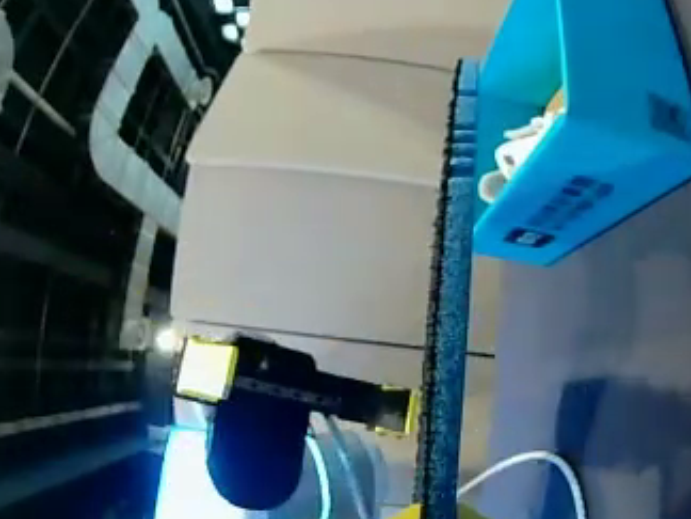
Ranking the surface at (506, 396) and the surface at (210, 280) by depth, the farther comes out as the surface at (210, 280).
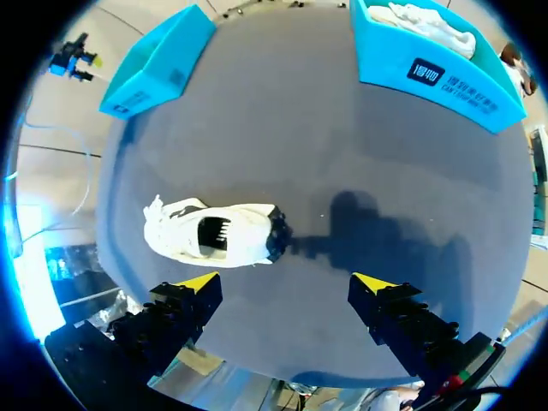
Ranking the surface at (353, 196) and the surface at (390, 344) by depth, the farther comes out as the surface at (353, 196).
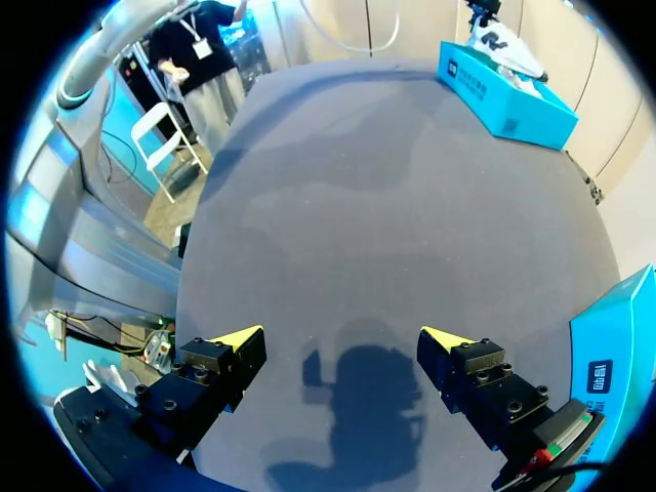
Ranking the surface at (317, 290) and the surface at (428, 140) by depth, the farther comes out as the surface at (428, 140).
